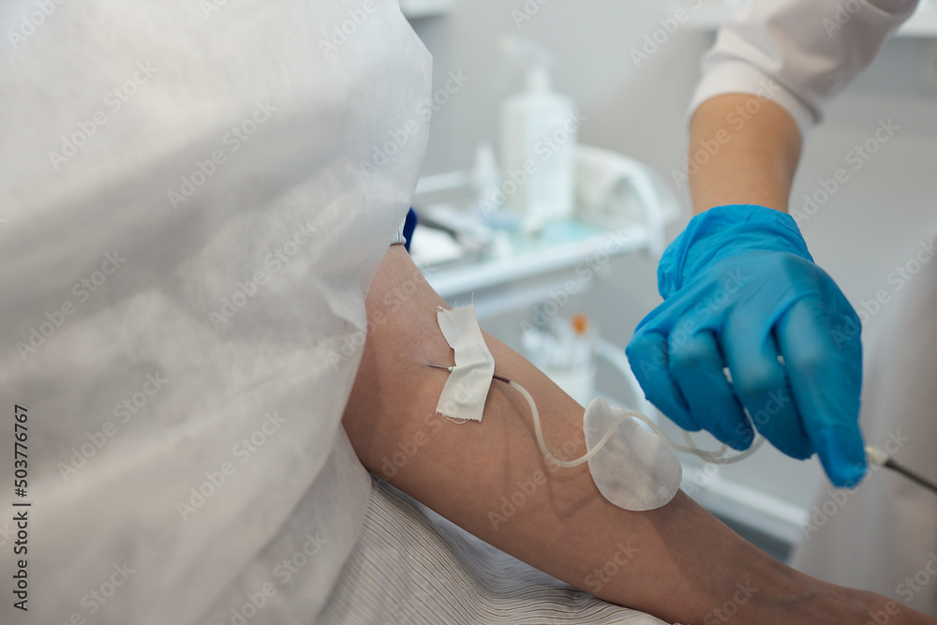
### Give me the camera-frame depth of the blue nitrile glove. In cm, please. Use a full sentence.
Seen from the camera, the blue nitrile glove lies at a depth of 38.2 cm.

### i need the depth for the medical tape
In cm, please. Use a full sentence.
The medical tape appears at a camera distance of 43.2 cm.

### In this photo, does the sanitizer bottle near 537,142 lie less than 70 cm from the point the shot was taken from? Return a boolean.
False

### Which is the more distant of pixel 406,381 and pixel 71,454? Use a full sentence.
Between pixel 406,381 and pixel 71,454, the object deeper in the scene is pixel 406,381.

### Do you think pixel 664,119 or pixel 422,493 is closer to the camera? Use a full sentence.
Between pixel 664,119 and pixel 422,493, the lens is nearest to pixel 422,493.

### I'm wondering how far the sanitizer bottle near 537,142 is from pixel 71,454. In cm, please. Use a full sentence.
Between pixel 71,454 and the sanitizer bottle near 537,142, the distance is 81.4 cm.

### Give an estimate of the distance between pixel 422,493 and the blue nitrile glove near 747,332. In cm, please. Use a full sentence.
Between pixel 422,493 and the blue nitrile glove near 747,332, the distance is 17.9 cm.

